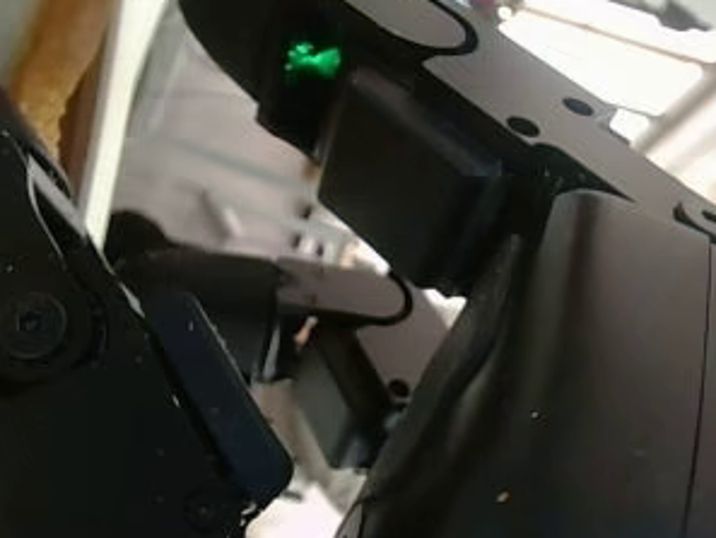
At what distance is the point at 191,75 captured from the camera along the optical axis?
7.762ft

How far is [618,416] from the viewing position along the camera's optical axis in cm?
6.1

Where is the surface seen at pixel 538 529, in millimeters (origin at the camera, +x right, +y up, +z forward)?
(14, -20, 55)

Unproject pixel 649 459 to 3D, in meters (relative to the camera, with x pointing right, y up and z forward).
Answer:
(0.024, -0.016, 0.059)

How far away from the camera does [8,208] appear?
76 millimetres

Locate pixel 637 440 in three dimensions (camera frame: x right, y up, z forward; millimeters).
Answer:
(23, -14, 60)

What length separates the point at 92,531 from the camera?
68mm

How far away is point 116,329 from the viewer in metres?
0.074

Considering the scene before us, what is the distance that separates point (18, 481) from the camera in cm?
6.9

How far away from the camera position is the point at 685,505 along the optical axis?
58 millimetres

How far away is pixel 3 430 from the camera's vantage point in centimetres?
7.0

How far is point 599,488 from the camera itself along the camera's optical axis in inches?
2.25
